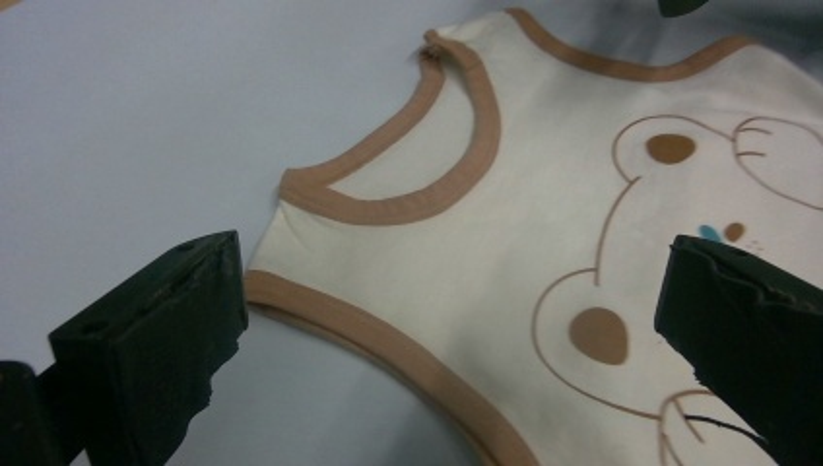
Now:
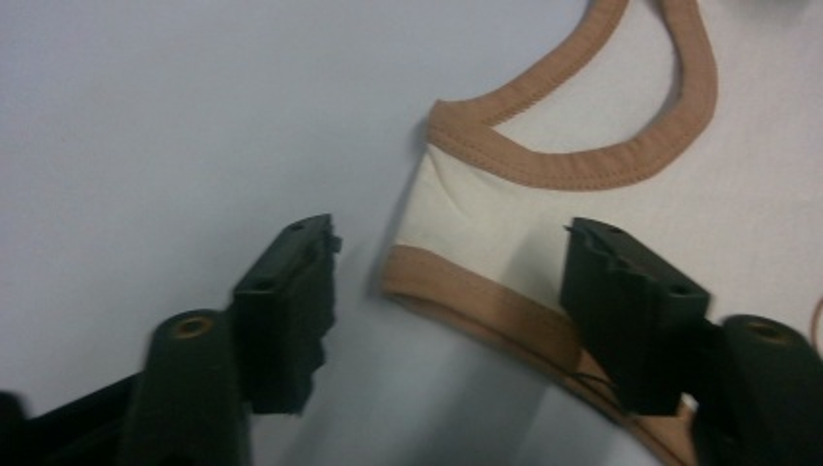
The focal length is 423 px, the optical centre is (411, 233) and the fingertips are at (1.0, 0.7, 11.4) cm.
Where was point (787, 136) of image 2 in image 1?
[543, 178]
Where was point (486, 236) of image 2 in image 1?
[317, 260]
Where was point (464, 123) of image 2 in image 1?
[306, 183]
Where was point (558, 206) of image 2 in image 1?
[372, 237]
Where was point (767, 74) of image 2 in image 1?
[538, 134]
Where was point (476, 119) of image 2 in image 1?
[315, 180]
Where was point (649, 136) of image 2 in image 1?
[438, 184]
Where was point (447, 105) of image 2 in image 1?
[295, 171]
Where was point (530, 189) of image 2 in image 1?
[353, 226]
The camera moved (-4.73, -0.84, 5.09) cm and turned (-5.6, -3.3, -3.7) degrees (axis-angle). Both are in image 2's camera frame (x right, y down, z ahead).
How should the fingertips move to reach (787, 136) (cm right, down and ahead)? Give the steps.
Match in image 1: (543, 178)
Lens distortion: small
With the camera's turn undone = (543, 178) rotated by (5.6, 3.3, 3.7) degrees = (578, 144)
Parallax in x = 578 − 787 = -209 px
Pixels from centre = 578 − 411 = 167 px
Depth = (focal length × move right − pixels from centre × move ahead) / parallax = (423 × (-4.73) − 167 × 5.09) / (-209) = (-2000.79 − 850.03) / (-209) = -2850.82 / (-209) = 13.6 cm
Right of the camera = (x − centre x) × depth / focal length = (787 − 411) × 13.6 / 423 = 12.1 cm
Down from the camera = (y − centre y) × depth / focal length = (136 − 233) × 13.6 / 423 = -3.1 cm
Offset = (right, down, depth) − fingertips = (12.1, -3.1, 13.6) − (1.0, 0.7, 11.4) = (11.1, -3.8, 2.2) cm
Between the fingers? no
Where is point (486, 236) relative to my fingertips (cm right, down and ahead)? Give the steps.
Match in image 1: (317, 260)
Lens distortion: small
With the camera's turn undone = (317, 260) rotated by (5.6, 3.3, 3.7) degrees = (342, 213)
Parallax in x = 342 − 486 = -144 px
Pixels from centre = 342 − 411 = -69 px
Depth = (focal length × move right − pixels from centre × move ahead) / parallax = (423 × (-4.73) − (-69) × 5.09) / (-144) = (-2000.79 − (-351.21)) / (-144) = -1649.58 / (-144) = 11.5 cm
Right of the camera = (x − centre x) × depth / focal length = (486 − 411) × 11.5 / 423 = 2.0 cm
Down from the camera = (y − centre y) × depth / focal length = (236 − 233) × 11.5 / 423 = 0.1 cm
Offset = (right, down, depth) − fingertips = (2.0, 0.1, 11.5) − (1.0, 0.7, 11.4) = (1.0, -0.6, 0.1) cm
Between the fingers? yes
